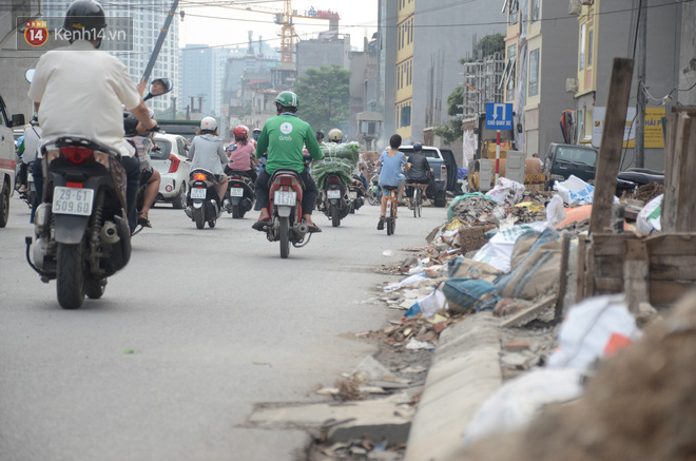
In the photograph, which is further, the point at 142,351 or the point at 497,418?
the point at 142,351

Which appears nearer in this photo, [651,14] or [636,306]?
[636,306]

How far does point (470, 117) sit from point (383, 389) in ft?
194

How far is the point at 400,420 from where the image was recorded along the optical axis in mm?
4301

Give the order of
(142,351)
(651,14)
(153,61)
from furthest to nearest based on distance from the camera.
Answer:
(153,61)
(651,14)
(142,351)

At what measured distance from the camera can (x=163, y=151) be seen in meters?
24.2

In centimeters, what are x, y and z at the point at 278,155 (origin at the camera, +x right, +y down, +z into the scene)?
(-81, -88, 1215)

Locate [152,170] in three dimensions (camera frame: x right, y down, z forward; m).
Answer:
(-2.21, -0.68, 11.70)

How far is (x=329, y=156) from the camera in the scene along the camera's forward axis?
64.4ft

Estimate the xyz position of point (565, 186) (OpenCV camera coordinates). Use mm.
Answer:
(2486, -506, 11844)

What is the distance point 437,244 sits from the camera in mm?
13469

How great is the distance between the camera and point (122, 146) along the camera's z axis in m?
7.44

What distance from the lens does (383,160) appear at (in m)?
19.2

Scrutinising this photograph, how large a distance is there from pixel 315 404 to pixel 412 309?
9.24 feet

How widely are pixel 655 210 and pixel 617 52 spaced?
34297mm

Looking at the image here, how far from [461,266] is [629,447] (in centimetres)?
652

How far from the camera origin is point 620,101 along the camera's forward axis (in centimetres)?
579

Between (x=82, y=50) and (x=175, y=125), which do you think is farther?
(x=175, y=125)

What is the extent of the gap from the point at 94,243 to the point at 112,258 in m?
0.24

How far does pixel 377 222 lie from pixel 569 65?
95.2 feet

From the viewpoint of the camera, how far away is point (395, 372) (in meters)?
5.52

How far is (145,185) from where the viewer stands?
1204 cm

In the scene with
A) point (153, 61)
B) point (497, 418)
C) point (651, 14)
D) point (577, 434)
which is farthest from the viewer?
point (153, 61)
